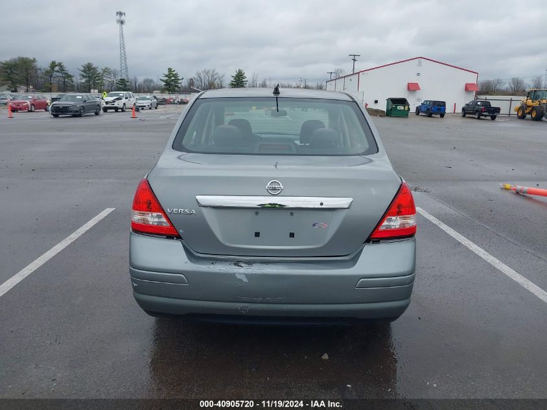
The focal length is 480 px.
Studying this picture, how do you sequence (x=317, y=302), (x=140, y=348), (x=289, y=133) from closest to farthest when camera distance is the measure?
1. (x=317, y=302)
2. (x=140, y=348)
3. (x=289, y=133)

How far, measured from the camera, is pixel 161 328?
3.59 meters

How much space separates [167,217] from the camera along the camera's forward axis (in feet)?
9.40

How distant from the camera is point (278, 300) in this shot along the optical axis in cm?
277

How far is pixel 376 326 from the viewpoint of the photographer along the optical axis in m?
3.68

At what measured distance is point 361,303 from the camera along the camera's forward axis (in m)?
2.81

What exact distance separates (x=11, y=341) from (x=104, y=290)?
3.17ft

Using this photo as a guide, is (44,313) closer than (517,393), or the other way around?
(517,393)

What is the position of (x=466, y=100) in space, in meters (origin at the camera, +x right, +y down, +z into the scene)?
(25.50, -13.89, 63.89)

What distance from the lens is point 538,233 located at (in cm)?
619

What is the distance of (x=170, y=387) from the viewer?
2873mm

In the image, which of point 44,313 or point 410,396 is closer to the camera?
point 410,396

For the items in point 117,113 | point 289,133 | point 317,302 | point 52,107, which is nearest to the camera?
point 317,302

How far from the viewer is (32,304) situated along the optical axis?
12.9ft

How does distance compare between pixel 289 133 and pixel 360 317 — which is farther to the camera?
pixel 289 133

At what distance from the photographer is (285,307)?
9.12ft

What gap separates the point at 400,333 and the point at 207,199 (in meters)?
1.81

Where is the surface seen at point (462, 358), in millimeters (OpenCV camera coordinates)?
(1262, 1026, 3226)

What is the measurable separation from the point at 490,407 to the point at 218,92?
9.96ft

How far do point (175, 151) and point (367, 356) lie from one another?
194cm

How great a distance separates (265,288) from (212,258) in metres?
0.36

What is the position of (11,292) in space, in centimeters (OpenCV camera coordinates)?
(-225, 75, 416)

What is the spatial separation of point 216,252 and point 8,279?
267 centimetres
